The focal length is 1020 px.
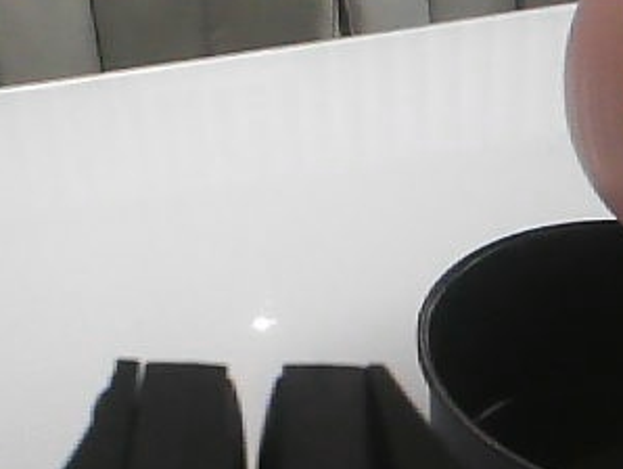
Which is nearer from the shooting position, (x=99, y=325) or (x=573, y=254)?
(x=573, y=254)

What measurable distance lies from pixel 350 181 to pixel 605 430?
27.4 cm

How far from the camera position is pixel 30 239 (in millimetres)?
641

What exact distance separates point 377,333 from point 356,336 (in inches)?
0.43

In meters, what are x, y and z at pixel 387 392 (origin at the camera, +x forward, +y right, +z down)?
(0.103, 0.007, 0.016)

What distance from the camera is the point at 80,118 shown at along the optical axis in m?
0.798

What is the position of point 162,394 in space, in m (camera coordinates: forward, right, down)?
(0.102, -0.015, 0.016)

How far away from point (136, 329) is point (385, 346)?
134 millimetres

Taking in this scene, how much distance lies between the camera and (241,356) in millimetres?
528

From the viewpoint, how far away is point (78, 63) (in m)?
1.146

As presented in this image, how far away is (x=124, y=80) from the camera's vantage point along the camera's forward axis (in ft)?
2.804

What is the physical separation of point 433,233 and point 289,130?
178mm

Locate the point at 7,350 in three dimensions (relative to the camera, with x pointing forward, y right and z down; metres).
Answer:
(0.544, -0.163, 0.062)

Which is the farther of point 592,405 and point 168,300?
point 168,300

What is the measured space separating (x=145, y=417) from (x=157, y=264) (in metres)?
0.517

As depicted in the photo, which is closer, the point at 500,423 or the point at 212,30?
the point at 500,423

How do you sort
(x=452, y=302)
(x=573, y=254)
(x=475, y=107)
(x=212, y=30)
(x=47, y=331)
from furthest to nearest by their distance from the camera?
(x=212, y=30)
(x=475, y=107)
(x=47, y=331)
(x=573, y=254)
(x=452, y=302)

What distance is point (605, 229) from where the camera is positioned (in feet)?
1.465

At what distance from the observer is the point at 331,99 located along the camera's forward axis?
802 millimetres

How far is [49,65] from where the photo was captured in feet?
3.700

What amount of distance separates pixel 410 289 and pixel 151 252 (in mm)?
161

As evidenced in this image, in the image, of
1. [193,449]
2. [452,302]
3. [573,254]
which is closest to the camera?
[193,449]

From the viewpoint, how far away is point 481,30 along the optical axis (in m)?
0.903
